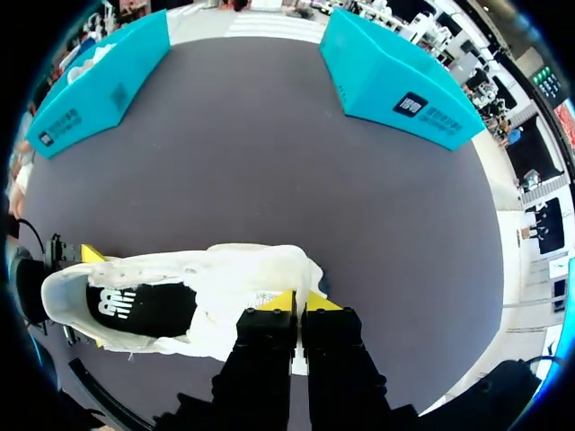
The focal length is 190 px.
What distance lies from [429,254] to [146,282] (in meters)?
0.391

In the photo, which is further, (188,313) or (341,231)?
(341,231)

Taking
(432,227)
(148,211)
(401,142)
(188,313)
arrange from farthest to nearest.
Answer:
(401,142), (432,227), (148,211), (188,313)

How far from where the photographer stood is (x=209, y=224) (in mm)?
193

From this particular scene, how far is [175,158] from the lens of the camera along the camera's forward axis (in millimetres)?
199

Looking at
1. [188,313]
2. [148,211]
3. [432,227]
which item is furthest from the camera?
[432,227]

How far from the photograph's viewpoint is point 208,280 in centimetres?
14.3

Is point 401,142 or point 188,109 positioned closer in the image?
point 188,109

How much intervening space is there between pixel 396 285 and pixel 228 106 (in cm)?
36.0

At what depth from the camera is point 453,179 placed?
0.337m

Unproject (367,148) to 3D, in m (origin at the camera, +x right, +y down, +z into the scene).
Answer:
(0.109, -0.117, 0.276)

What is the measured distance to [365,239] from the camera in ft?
0.771

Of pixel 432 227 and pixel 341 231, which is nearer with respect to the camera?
pixel 341 231

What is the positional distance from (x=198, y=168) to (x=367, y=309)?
27.8 cm

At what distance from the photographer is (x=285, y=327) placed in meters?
0.074

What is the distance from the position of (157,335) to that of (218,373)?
8.4 cm

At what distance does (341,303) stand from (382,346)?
0.102 metres

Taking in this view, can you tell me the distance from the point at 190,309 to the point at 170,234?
90mm

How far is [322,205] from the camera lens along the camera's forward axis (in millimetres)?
231

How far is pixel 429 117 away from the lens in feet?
0.860

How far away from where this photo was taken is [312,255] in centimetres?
21.3

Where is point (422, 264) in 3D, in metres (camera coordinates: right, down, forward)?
(0.197, 0.070, 0.252)

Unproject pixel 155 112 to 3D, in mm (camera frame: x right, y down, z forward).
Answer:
(-236, -177, 203)
